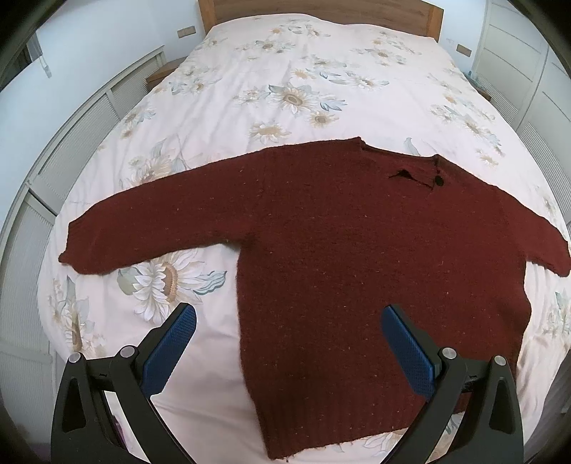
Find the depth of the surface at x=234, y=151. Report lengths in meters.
0.358

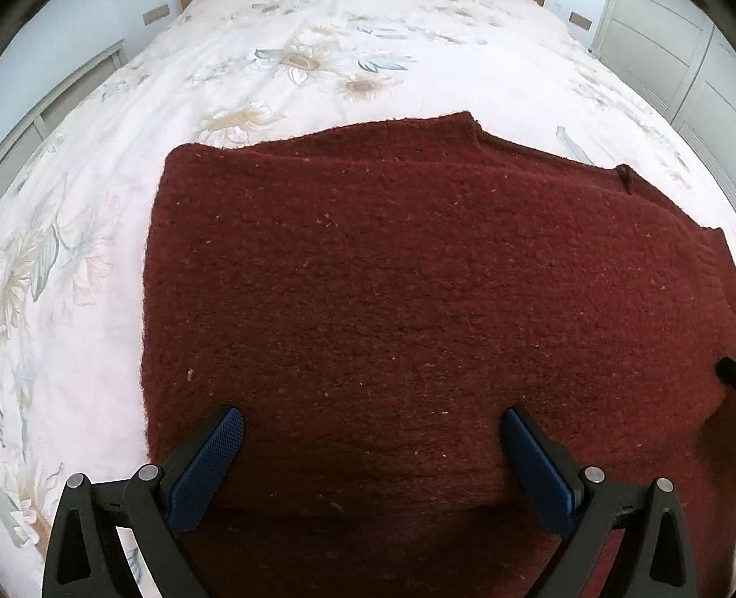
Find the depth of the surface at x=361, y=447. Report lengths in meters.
0.095

